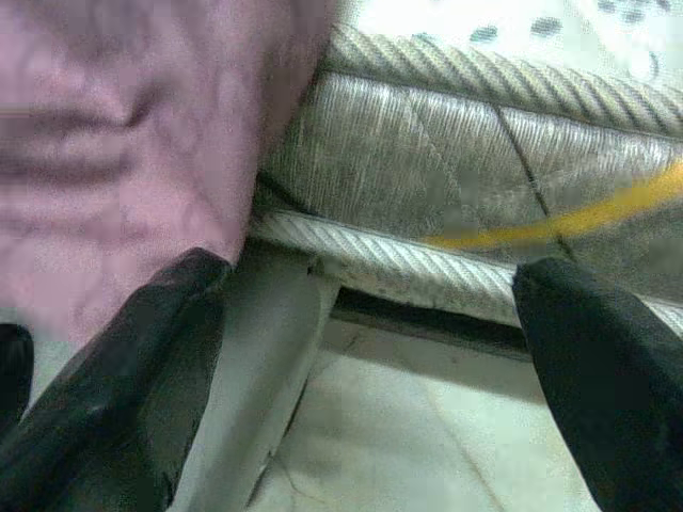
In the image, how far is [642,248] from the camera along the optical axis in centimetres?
13.0

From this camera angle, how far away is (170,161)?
4.44 inches

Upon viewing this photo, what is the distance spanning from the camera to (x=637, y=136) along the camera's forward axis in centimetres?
10.7

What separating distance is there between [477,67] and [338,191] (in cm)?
5.5

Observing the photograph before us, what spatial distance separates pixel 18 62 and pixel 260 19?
0.191ft

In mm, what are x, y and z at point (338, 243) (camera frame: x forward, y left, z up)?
(161, 1, 3)

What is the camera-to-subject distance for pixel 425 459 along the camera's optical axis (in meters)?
0.472

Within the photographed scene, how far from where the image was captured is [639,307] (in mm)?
70

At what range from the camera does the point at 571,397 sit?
7.9 cm

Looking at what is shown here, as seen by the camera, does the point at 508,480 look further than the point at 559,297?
Yes

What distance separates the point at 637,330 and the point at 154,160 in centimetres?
11.1

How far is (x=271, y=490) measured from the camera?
1.543 feet

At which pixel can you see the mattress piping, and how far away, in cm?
(448,268), 15.9 cm

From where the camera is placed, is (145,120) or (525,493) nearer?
(145,120)

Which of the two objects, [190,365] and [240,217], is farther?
[240,217]

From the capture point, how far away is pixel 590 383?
0.073 meters

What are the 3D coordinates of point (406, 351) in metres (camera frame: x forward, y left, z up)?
(0.496, -0.075, -0.114)

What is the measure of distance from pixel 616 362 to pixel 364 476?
1.526ft
